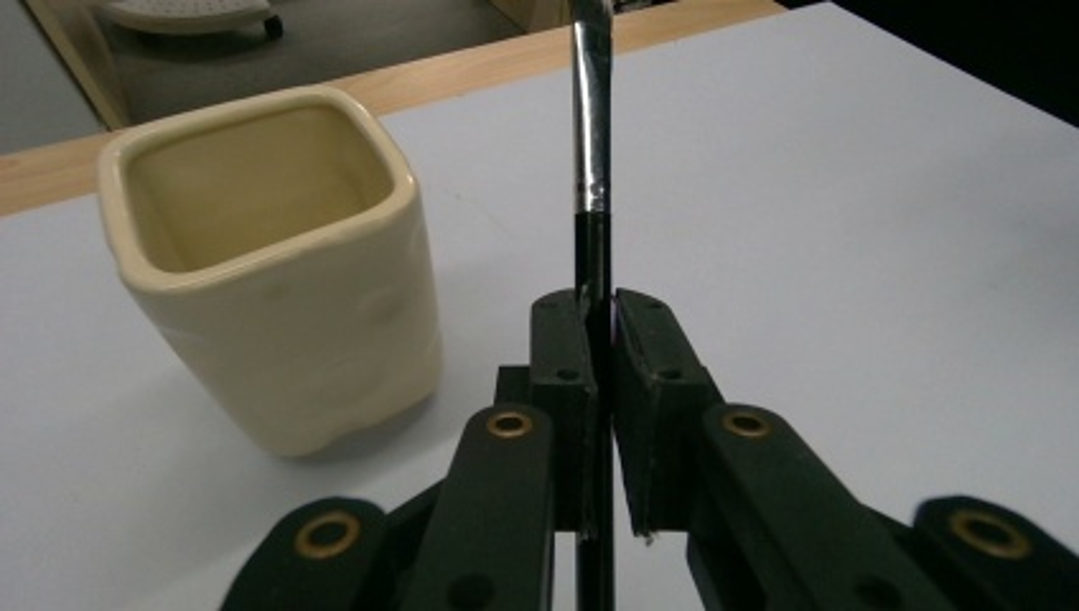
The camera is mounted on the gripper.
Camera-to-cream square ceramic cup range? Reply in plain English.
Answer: The z-distance from the camera to the cream square ceramic cup is 8.4 inches.
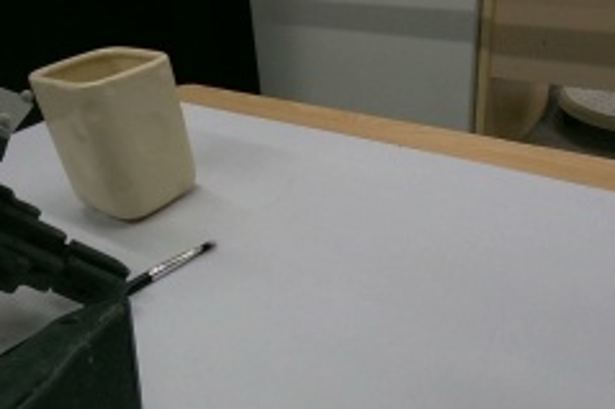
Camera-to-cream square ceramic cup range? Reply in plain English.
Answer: The z-distance from the camera to the cream square ceramic cup is 14.4 inches.
